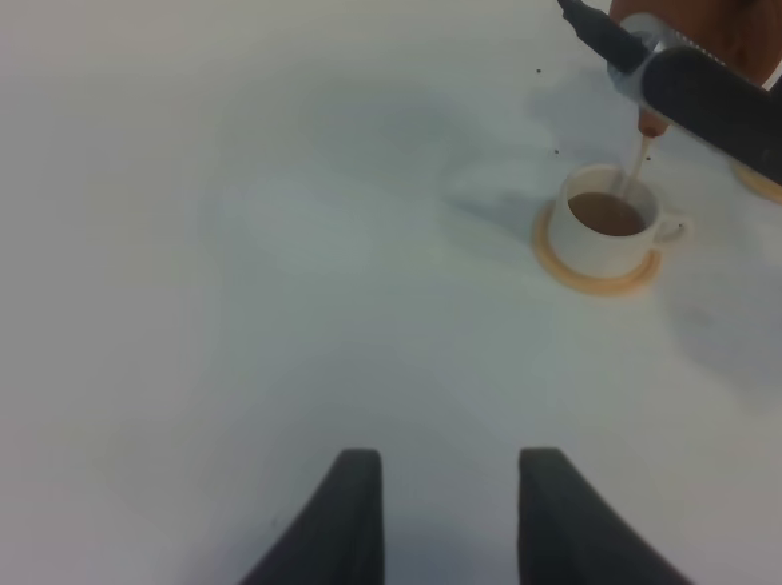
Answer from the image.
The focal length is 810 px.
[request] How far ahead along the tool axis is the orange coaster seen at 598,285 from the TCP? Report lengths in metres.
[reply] The approach depth from the fingertips to the orange coaster seen at 598,285 is about 0.312 metres.
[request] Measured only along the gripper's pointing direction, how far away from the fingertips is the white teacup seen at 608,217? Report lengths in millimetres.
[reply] The forward offset of the white teacup seen at 608,217 from the gripper's fingertips along the approach axis is 332 millimetres.
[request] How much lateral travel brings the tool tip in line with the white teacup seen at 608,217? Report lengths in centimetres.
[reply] The side-to-side move that centers the gripper on the white teacup seen at 608,217 is 9.7 centimetres right.
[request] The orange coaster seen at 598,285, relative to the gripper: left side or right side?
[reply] The orange coaster seen at 598,285 lies to the gripper's right.
